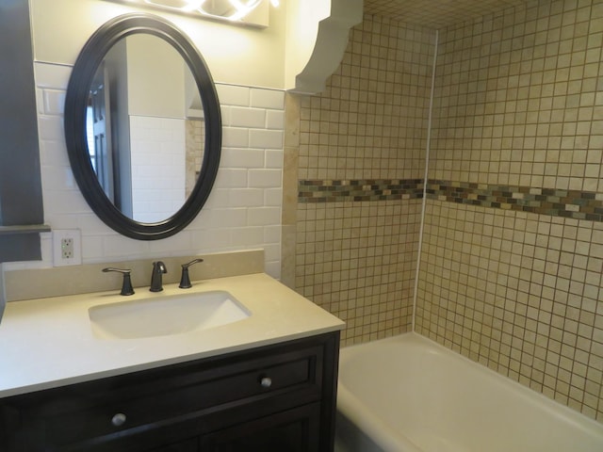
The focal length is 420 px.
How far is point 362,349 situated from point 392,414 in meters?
0.34

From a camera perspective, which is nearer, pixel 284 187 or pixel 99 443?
pixel 99 443

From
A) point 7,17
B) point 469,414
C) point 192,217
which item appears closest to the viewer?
point 7,17

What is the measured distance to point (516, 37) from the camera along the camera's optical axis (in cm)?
181

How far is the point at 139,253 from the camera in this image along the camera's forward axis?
1597mm

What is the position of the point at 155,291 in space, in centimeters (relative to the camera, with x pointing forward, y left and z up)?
(155, 53, -24)

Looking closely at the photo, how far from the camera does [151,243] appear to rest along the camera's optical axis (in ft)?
5.28

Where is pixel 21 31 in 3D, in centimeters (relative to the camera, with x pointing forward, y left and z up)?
(132, 87, 61)

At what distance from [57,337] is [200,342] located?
1.30 feet

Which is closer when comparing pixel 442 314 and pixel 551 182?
pixel 551 182

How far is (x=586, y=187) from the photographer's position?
1597mm

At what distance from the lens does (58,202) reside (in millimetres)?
1444

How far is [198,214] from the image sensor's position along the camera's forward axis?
1.68 metres

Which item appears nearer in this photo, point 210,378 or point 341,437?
point 210,378

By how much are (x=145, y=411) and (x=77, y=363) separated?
0.21 metres

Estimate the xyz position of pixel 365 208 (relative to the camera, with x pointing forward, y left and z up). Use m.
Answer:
(2.11, -0.32, 0.09)

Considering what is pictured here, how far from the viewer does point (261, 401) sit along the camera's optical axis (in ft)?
4.14

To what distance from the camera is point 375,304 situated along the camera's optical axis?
88.9 inches

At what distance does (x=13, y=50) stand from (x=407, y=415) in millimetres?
2206

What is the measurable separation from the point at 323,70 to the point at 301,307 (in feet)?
3.10

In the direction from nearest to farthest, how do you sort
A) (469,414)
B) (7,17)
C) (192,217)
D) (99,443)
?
(99,443) → (7,17) → (192,217) → (469,414)

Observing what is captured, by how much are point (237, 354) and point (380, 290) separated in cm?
122

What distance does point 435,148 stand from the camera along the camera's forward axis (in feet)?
7.27
